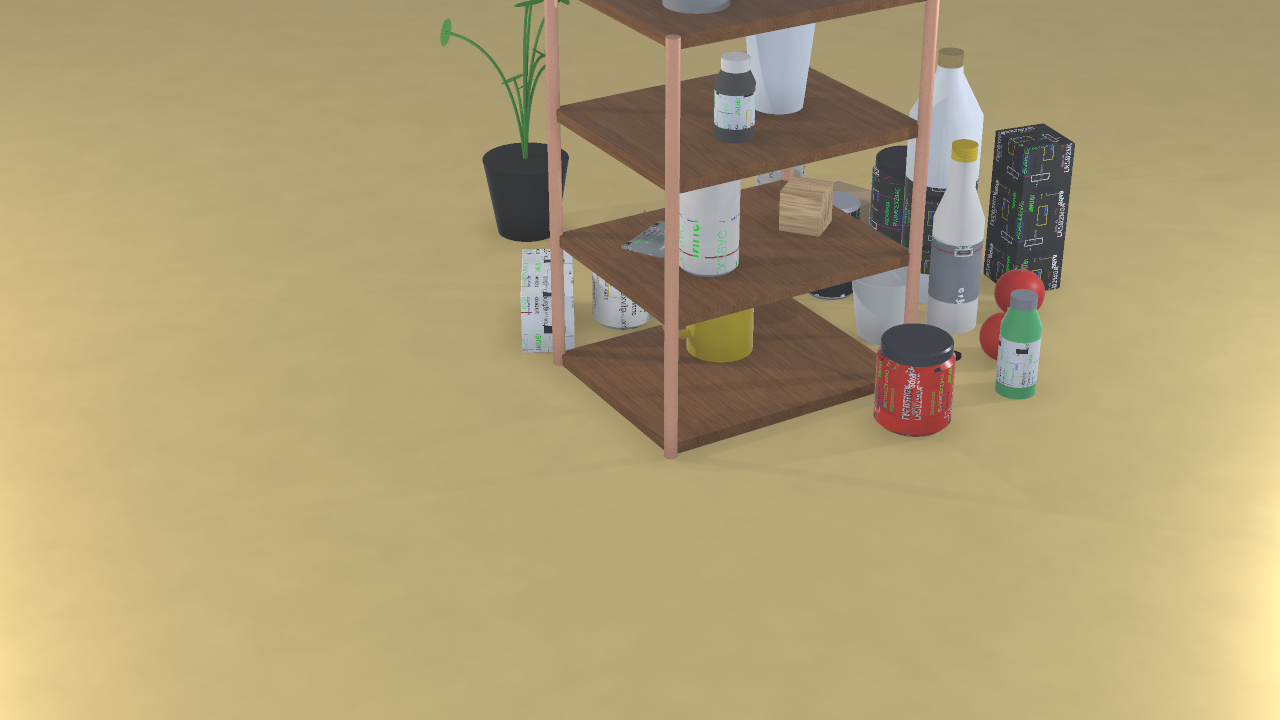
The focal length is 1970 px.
[request] How far into the scene is the bottle near <957, 246>, counting from the camera?
[reply] Roughly 7.6 feet.
[request] Give the depth of the box near <542, 302> relative to the camera.
[reply] Roughly 7.5 feet.
[request] What distance separates the jar near <914, 380> from the camera?
[reply] Roughly 6.9 feet.
[request] Work out how far the box near <542, 302> is from the jar near <914, 380>.
[reply] Roughly 1.5 feet.
[request] Depth estimate for the surface at <835, 387>, please.
[reply] Roughly 7.2 feet.
